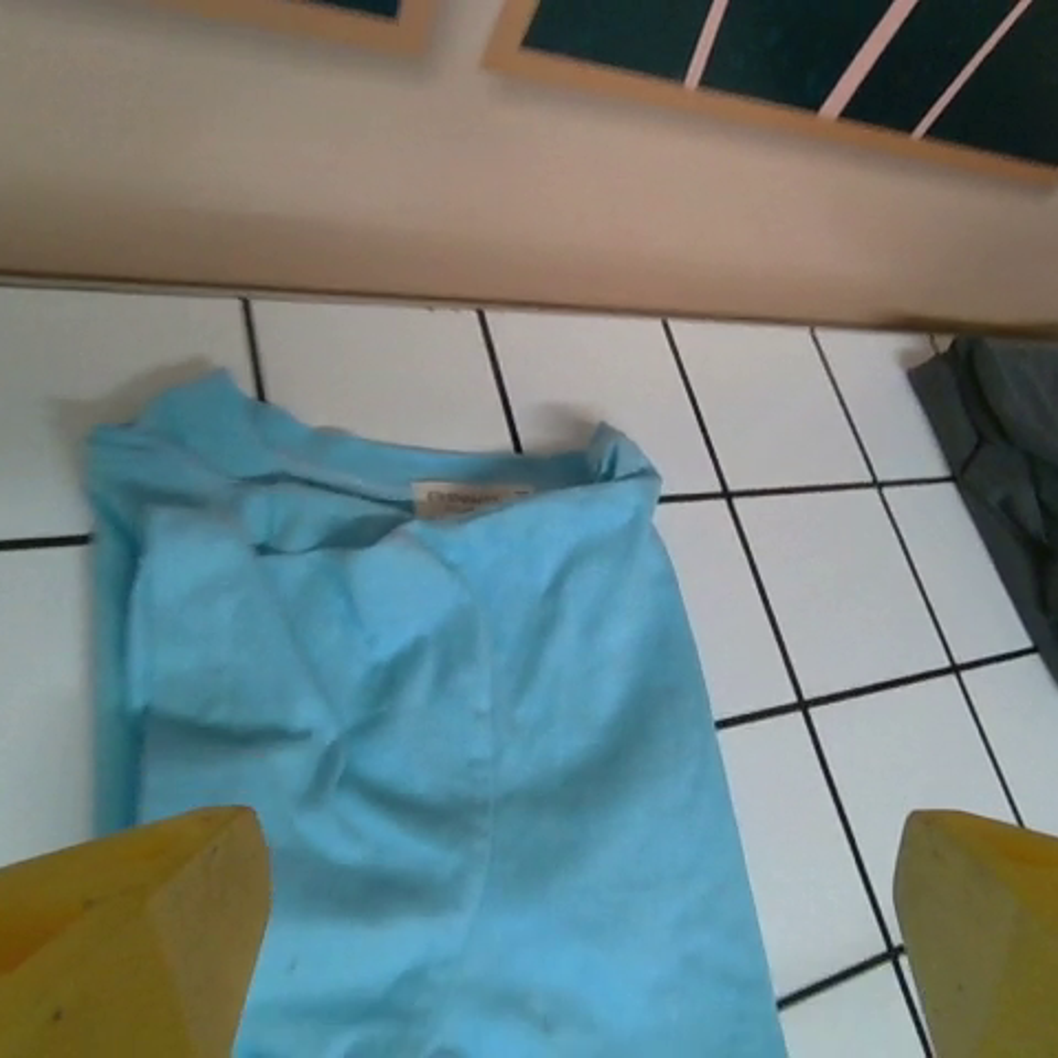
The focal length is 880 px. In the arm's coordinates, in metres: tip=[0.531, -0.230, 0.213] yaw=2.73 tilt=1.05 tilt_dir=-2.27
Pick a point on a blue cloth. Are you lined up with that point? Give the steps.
Blue cloth: pixel (452, 710)
Where the gripper would land, going straight down: (288, 959)
Error right in the image ≈ 0.045 m
Error up in the image ≈ 0.081 m
Image right, in the arm's axes = (cos(yaw), sin(yaw)) = (cos(2.73), sin(2.73)) = (-0.916, 0.400)
Image up, in the arm's axes = (-sin(yaw), cos(yaw)) = (-0.400, -0.916)
Move = error right × image right + error up × image up = 0.045 × (-0.916, 0.400) + 0.081 × (-0.400, -0.916) = (-0.074, -0.056) m
Goal = tip + move = (0.531, -0.230) + (-0.074, -0.056) = (0.457, -0.286) m
Distance to move = √((-0.074)² + (-0.056)²) = 0.093 m
Lined up (within 0.02 m)? 0.093 ≥ 0.02, so no
